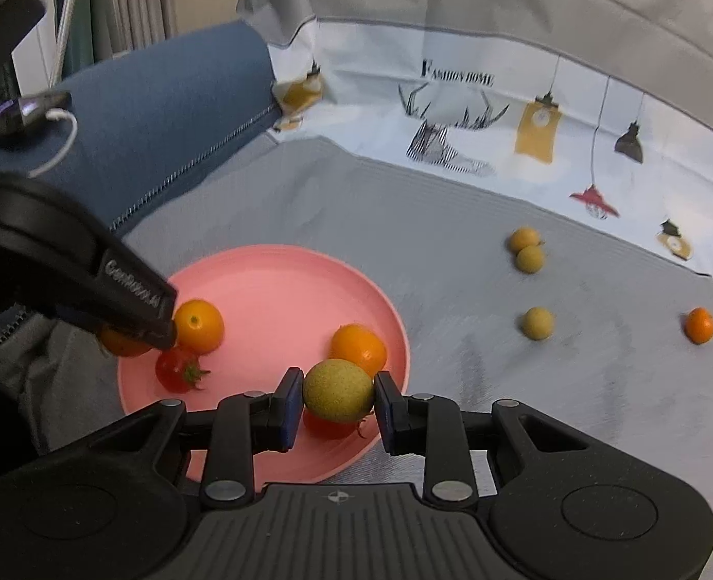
Need depth of pixel (283, 470) from the camera.
[1] 4.1 centimetres
[2] 20.5 centimetres
[3] 7.0 centimetres
[4] 12.0 centimetres
2
Need depth of pixel (245, 418) from the camera.
[1] 8.4 centimetres
[2] 12.6 centimetres
[3] 18.8 centimetres
[4] 28.2 centimetres
1
Need depth of pixel (222, 244) from the camera.
[1] 34.0 centimetres
[2] 50.7 centimetres
1
Need depth of pixel (403, 74) from the camera.
[1] 54.5 centimetres
[2] 25.3 centimetres
[3] 117.5 centimetres
1
Need depth of pixel (460, 90) from the camera.
[1] 162.7 centimetres
[2] 110.4 centimetres
[3] 74.9 centimetres
[4] 50.8 centimetres
4
Need depth of pixel (100, 132) from the camera.
[1] 26.9 centimetres
[2] 17.5 centimetres
1
Depth of pixel (198, 431) from the viewer?
[1] 3.2 centimetres
[2] 8.5 centimetres
[3] 5.3 centimetres
[4] 2.0 centimetres
2
